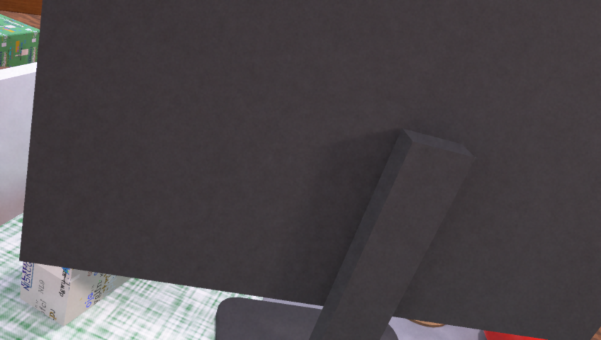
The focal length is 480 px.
How far into the scene is pixel column 70, row 102, counting from the camera? Give it in inches. Roughly is fine. Say it as you would aloud.
Answer: thirteen inches
How far into the scene is pixel column 597, row 262, counting from the camera? Give it in inches. Roughly is fine. Say it as you would aloud.
Answer: nineteen inches
How far into the scene is pixel column 144, row 282, counting from the camera? Give it in inches. Roughly is fine. Say it as you would aloud.
Answer: twenty-one inches
